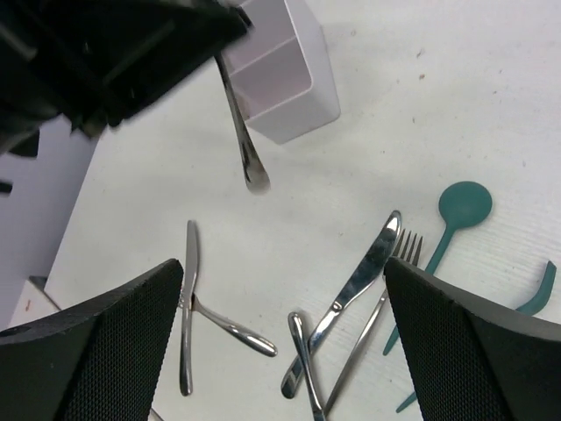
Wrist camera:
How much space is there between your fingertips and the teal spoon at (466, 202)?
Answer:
8.8 inches
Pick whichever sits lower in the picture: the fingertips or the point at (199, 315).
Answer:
The point at (199, 315)
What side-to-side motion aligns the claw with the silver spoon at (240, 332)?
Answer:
Left 2.1 inches
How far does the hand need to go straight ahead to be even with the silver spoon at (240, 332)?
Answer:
2.8 inches
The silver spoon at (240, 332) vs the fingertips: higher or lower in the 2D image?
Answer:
Lower
